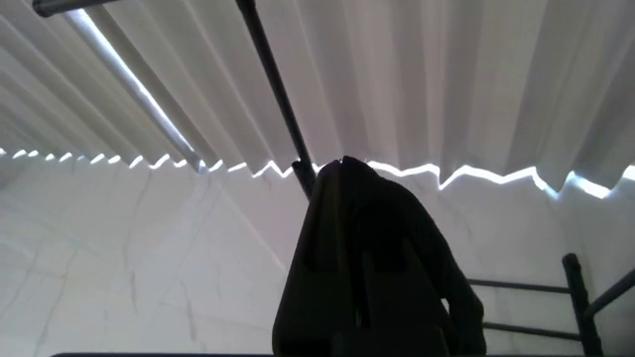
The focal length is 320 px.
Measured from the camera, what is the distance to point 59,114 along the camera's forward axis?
1827 millimetres

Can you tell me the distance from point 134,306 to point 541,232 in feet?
5.639

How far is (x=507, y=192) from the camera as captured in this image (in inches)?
51.32

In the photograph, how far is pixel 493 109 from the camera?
1108 millimetres

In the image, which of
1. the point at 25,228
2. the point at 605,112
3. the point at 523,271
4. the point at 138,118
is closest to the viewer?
the point at 605,112

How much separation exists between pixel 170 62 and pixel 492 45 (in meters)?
1.136

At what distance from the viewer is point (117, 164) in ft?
6.729

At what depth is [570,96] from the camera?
98.8cm

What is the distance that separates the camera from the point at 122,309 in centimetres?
145.8

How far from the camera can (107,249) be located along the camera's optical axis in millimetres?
1692

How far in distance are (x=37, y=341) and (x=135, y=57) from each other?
137.1 centimetres

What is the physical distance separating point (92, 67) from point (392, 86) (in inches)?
51.86

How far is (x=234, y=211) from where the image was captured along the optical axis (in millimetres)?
1610

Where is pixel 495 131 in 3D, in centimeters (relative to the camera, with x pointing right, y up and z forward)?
(66.6, 18.5, 117.9)

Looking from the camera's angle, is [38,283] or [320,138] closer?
[320,138]

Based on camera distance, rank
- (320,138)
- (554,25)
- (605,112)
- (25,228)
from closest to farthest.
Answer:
(554,25) < (605,112) < (320,138) < (25,228)

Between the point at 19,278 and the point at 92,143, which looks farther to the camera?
the point at 92,143

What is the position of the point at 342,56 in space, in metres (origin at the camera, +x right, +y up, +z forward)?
(0.094, 0.422, 1.081)

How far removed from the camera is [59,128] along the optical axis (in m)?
1.961

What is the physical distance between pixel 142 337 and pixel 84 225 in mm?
870

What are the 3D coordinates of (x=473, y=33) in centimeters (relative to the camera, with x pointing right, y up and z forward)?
(45.8, 42.8, 92.0)

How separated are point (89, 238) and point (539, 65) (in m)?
2.180

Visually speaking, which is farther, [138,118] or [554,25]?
[138,118]
